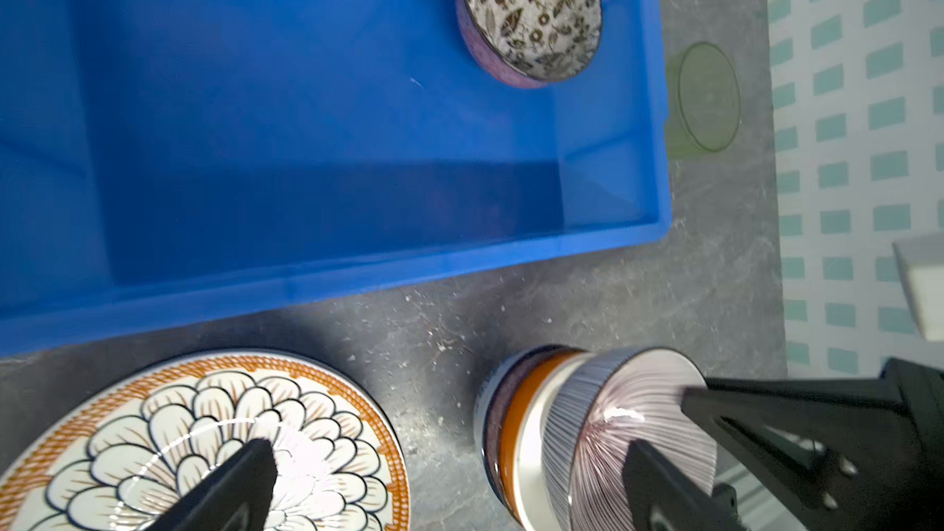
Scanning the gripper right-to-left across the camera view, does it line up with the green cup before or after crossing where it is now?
before

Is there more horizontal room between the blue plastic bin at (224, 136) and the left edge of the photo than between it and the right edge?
no

